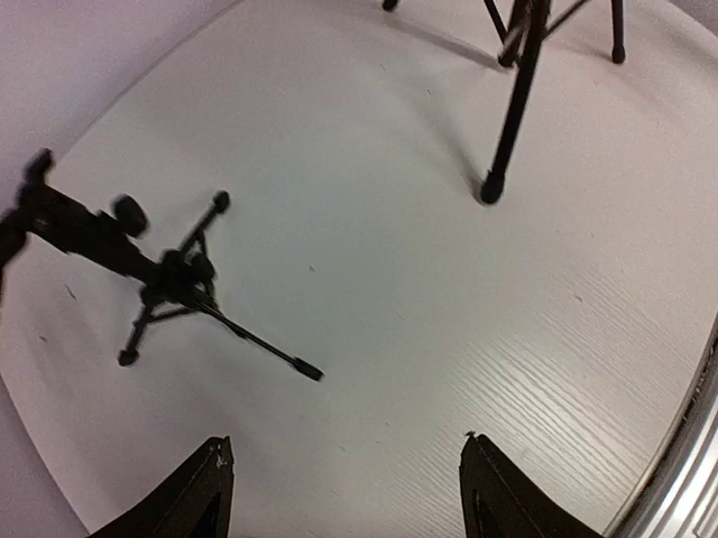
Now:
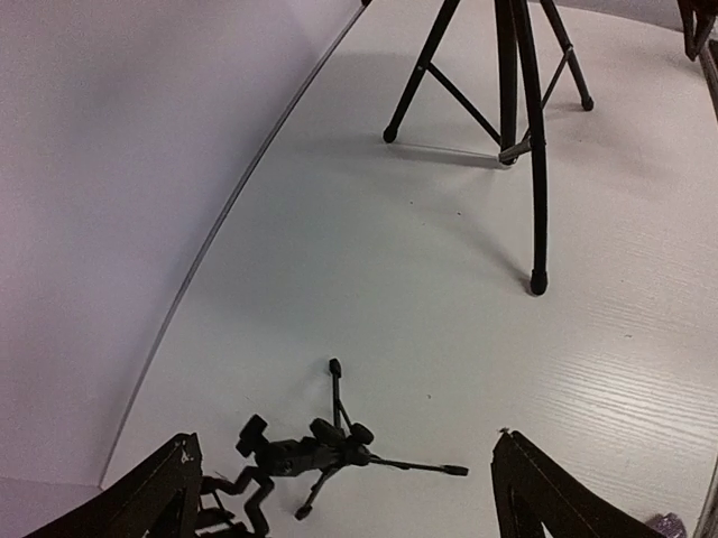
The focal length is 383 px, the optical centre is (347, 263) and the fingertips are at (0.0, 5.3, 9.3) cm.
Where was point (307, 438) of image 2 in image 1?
[105, 215]
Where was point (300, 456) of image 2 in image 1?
[74, 220]
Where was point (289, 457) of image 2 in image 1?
[53, 207]
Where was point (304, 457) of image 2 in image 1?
[81, 225]
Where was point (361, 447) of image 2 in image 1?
[197, 287]
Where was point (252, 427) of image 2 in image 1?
[35, 165]
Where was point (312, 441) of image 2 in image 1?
[109, 220]
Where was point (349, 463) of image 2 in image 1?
[175, 299]
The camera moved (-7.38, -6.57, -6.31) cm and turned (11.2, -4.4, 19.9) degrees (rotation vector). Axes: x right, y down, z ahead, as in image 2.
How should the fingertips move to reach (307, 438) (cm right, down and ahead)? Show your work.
Same point in image 1: (105, 215)
Lens distortion: too large to triangulate
Depth by eye: about 23.3 cm
Right of the camera: about -2.6 cm
Down from the camera: about 11.6 cm
Offset = (right, down, depth) - fingertips = (-2.6, 11.6, 23.3) - (0.0, 5.3, 9.3) = (-2.6, 6.3, 14.0) cm
Would closing now pinch that exact spot? no
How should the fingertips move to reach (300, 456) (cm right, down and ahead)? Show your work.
Same point in image 1: (74, 220)
Lens distortion: too large to triangulate
Depth by eye: about 20.9 cm
Right of the camera: about -2.9 cm
Down from the camera: about 11.7 cm
Offset = (right, down, depth) - fingertips = (-2.9, 11.7, 20.9) - (0.0, 5.3, 9.3) = (-2.9, 6.4, 11.6) cm
Would closing now pinch that exact spot? no
